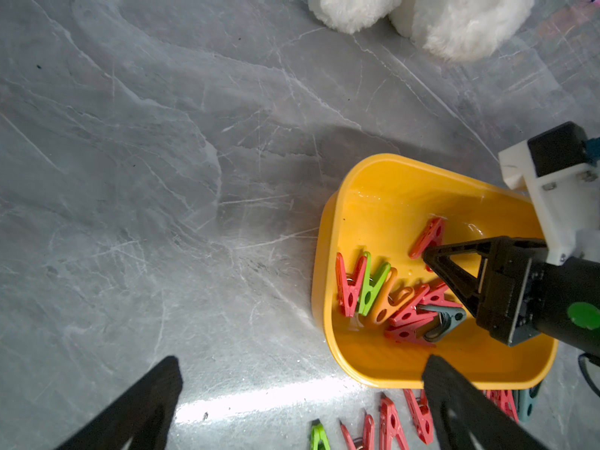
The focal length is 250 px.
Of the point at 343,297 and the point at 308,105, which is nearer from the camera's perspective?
the point at 343,297

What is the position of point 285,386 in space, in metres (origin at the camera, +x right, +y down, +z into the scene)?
(-0.012, 0.134, 0.221)

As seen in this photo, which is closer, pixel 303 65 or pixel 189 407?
pixel 189 407

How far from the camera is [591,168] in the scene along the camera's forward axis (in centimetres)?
15.3

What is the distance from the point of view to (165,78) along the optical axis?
22.1 centimetres

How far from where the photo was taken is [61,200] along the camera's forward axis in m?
0.193

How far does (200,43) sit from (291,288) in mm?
226

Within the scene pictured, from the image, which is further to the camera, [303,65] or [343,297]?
[303,65]

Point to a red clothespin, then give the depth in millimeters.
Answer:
(429, 238), 264 millimeters

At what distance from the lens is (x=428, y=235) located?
0.265 meters

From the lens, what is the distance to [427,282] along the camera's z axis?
26.6cm

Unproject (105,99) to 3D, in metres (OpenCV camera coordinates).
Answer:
(-0.156, -0.094, 0.208)

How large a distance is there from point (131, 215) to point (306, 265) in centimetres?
15.0

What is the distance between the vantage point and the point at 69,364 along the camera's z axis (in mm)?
183

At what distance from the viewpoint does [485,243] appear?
0.194 m

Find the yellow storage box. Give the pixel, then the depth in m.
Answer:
(388, 203), 0.261 m

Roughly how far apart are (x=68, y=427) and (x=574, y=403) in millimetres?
545

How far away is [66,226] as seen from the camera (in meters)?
0.192

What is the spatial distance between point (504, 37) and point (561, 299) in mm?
174
